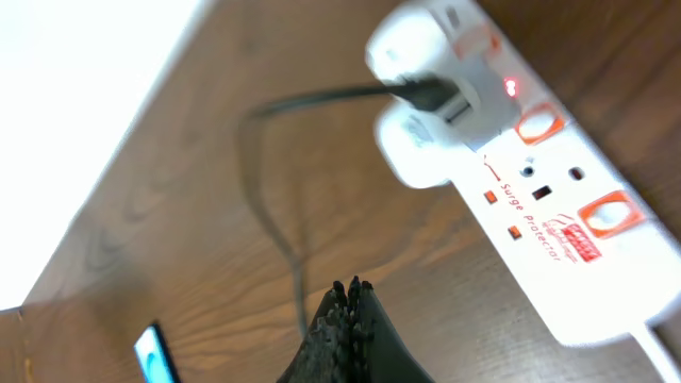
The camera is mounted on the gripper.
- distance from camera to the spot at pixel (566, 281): 17.0 cm.
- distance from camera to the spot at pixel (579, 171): 16.8 cm.
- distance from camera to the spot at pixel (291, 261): 31.7 cm.
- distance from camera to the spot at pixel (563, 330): 17.4 cm.
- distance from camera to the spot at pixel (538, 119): 17.9 cm.
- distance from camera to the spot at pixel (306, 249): 30.5 cm.
